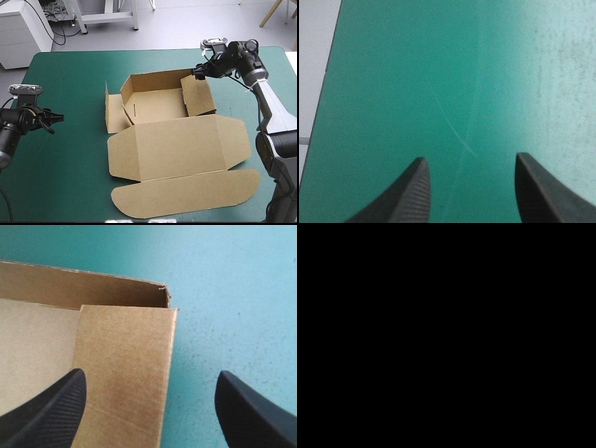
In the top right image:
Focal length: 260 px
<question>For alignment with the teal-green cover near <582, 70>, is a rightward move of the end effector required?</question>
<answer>yes</answer>
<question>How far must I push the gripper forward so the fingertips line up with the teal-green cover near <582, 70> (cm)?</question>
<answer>16.7</answer>
